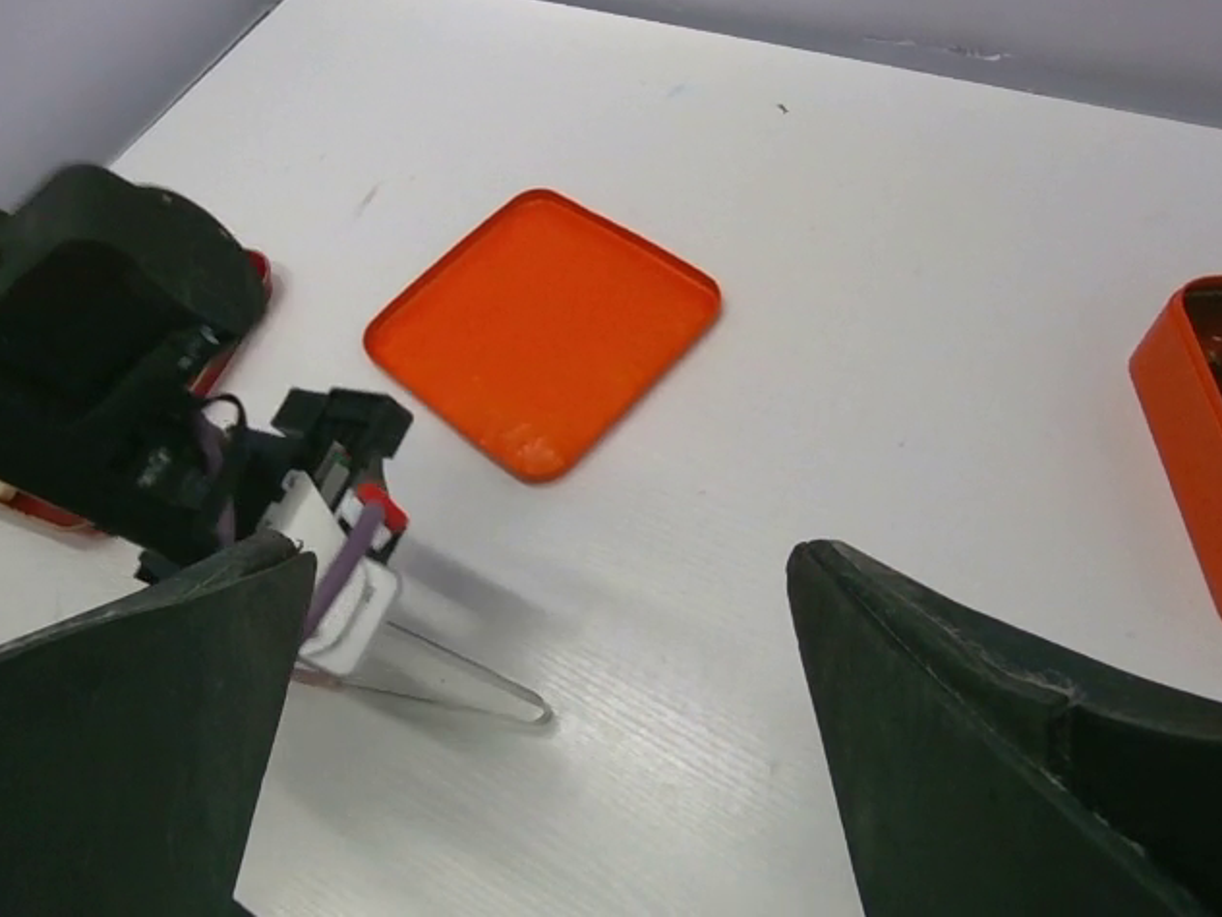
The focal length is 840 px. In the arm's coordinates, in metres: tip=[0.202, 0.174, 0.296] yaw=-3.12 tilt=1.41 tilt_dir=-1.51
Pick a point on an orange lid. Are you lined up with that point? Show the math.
Orange lid: pixel (528, 337)
Where the gripper would land if it went straight down: (659, 793)
Offset right in the image ~ -0.072 m
Offset up in the image ~ 0.283 m
Image right, in the arm's axes = (cos(yaw), sin(yaw)) = (cos(-3.12), sin(-3.12)) = (-1.000, -0.022)
Image up, in the arm's axes = (-sin(yaw), cos(yaw)) = (0.022, -1.000)
Move = offset right * image right + offset up * image up = -0.072 * (-1.000, -0.022) + 0.283 * (0.022, -1.000) = (0.078, -0.281) m
Target = tip + move = (0.202, 0.174) + (0.078, -0.281) = (0.280, -0.107) m
Distance to move = sqrt(0.078**2 + (-0.281)**2) = 0.292 m
Lined up (within 0.02 m)? 0.292 >= 0.02, so no
